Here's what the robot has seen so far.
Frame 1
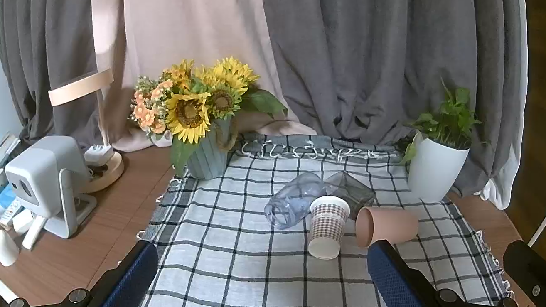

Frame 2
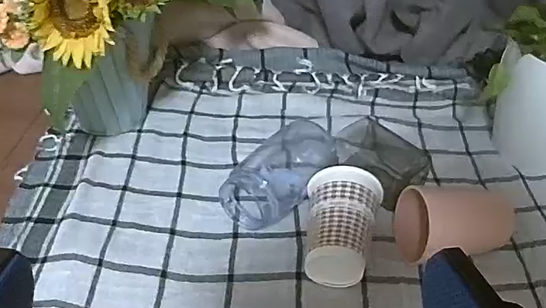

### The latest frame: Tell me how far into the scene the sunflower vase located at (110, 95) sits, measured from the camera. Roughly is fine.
around 54 cm

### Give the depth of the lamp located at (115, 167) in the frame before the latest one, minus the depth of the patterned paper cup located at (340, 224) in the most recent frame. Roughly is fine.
22 cm

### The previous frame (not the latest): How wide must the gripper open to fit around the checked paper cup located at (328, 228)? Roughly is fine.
around 6 cm

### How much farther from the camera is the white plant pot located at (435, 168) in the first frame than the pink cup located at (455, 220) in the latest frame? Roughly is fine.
8 cm

